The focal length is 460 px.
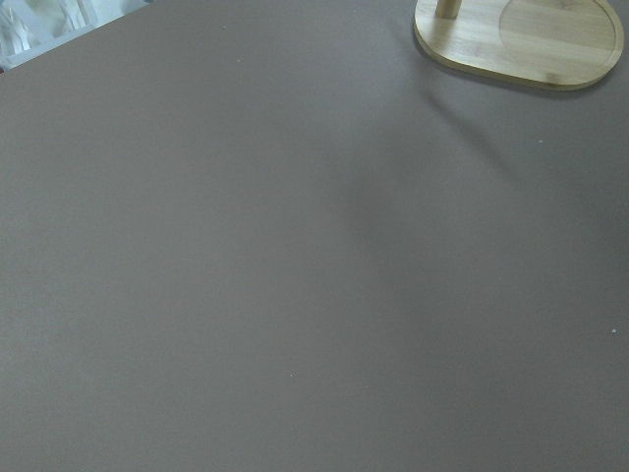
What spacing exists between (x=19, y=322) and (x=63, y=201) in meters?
0.124

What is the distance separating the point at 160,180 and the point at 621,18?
523 mm

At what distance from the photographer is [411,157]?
45.6 centimetres

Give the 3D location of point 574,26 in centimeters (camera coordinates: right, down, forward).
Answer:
(27.6, -22.6, 48.3)

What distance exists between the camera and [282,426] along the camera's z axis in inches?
15.26

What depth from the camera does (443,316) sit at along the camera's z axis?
0.408 m

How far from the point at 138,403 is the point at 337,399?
17.4 cm

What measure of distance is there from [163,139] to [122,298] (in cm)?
16.9

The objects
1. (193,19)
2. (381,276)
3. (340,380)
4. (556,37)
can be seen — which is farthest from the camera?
(193,19)

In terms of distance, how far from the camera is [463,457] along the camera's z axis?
37.3 cm

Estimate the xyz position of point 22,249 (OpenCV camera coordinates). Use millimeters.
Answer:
(-289, 10, 449)

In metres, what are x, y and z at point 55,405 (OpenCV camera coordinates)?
(-0.229, 0.148, 0.403)

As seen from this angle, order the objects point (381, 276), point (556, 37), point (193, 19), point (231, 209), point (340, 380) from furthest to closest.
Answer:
point (193, 19) > point (556, 37) > point (231, 209) > point (381, 276) > point (340, 380)

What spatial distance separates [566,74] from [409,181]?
0.200 m

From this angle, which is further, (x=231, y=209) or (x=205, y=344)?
(x=231, y=209)

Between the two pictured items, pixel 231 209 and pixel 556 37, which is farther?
pixel 556 37

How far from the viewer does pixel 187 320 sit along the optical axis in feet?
1.375

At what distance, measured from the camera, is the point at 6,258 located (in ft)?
1.468

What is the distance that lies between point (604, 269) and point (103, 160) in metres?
0.498

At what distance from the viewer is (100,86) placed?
50.3 cm

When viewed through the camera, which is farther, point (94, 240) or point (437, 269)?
point (94, 240)

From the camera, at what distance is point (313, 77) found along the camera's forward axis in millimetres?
491

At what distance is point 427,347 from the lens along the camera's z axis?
0.400 metres
